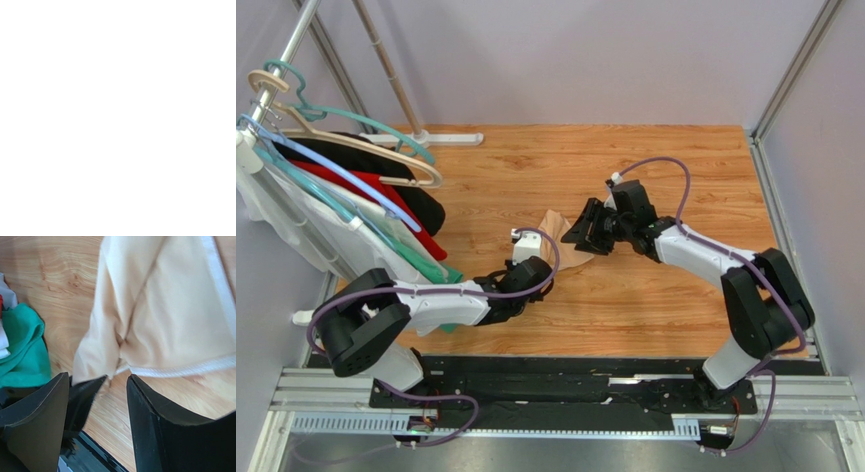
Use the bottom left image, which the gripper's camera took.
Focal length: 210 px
<question>In this image, how far are the gripper's fingertips from the napkin located at (171, 310)?
1) 10.2 cm
2) 5.0 cm</question>
<answer>1</answer>
